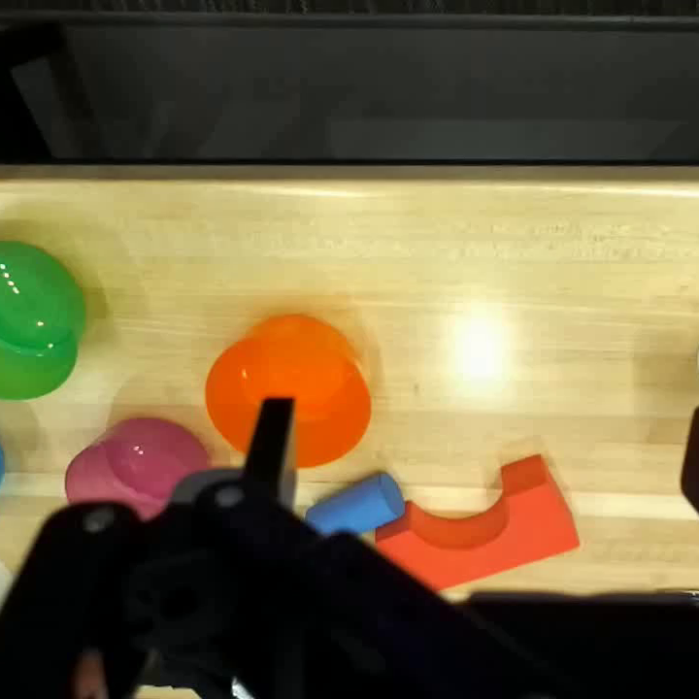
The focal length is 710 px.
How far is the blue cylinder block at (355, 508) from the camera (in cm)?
55.7
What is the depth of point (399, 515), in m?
0.57
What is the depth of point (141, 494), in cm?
57.6
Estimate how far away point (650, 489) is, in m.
0.58
